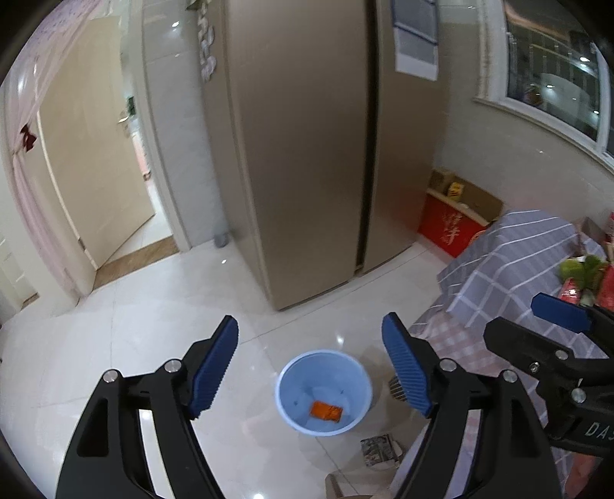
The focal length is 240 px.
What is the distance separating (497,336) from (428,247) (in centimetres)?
139.8

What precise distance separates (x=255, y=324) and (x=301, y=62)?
0.97 metres

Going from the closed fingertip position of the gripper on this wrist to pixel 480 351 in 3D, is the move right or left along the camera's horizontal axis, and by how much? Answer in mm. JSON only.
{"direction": "right", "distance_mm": 199}

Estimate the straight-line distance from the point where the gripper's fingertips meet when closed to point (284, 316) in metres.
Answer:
0.91

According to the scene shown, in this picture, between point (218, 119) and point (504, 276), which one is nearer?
point (504, 276)

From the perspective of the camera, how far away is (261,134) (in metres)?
0.55

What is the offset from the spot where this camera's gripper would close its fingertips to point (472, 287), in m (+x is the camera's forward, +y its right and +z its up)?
(0.111, 0.204, -0.004)

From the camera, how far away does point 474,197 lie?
3.750ft

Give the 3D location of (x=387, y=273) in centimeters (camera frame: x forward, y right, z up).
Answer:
(117.4, 40.7, -9.1)

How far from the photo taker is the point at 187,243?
135.6cm

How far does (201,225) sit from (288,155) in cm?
97.1

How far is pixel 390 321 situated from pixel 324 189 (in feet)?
2.28

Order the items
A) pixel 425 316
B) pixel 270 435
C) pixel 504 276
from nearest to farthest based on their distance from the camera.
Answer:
pixel 504 276 → pixel 425 316 → pixel 270 435

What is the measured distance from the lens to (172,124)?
92.7cm

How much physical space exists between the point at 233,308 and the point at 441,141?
1553 millimetres

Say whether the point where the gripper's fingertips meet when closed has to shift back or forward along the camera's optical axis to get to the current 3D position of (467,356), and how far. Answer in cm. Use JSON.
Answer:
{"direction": "forward", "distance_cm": 10.0}

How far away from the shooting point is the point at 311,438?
608mm

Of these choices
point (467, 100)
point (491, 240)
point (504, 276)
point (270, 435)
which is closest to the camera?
point (504, 276)

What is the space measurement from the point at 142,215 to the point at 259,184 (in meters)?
1.65

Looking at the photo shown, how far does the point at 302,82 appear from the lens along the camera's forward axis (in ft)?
1.65

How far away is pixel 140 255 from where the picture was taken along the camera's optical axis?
4.455ft

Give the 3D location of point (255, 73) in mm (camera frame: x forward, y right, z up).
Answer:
(437, -130, 444)

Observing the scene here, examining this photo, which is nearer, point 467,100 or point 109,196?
point 467,100

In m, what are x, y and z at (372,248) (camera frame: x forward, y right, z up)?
(1.077, 0.298, 0.034)

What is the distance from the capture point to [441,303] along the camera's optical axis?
1.356 feet

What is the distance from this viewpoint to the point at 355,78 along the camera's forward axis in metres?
0.55

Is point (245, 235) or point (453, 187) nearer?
point (245, 235)
